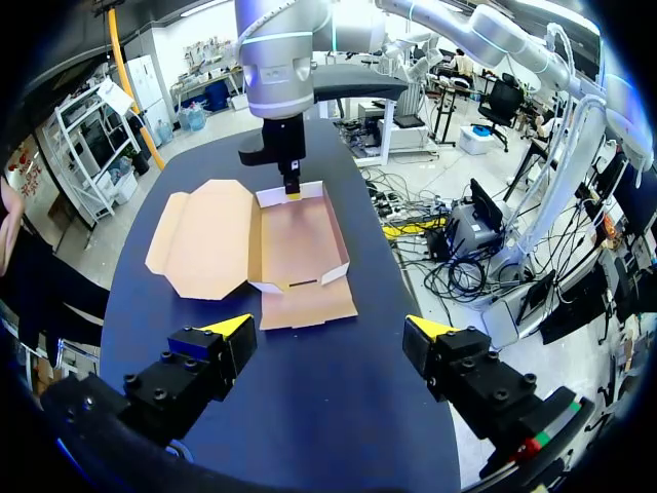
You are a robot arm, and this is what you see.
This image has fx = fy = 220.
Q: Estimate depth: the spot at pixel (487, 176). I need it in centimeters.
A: 173.2 cm
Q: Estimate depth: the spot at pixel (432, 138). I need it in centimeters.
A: 192.7 cm
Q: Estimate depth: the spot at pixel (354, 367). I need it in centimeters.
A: 25.5 cm
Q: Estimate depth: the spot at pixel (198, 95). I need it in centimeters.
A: 308.4 cm
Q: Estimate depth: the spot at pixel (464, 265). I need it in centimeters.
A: 102.2 cm
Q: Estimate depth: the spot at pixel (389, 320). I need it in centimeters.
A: 29.1 cm
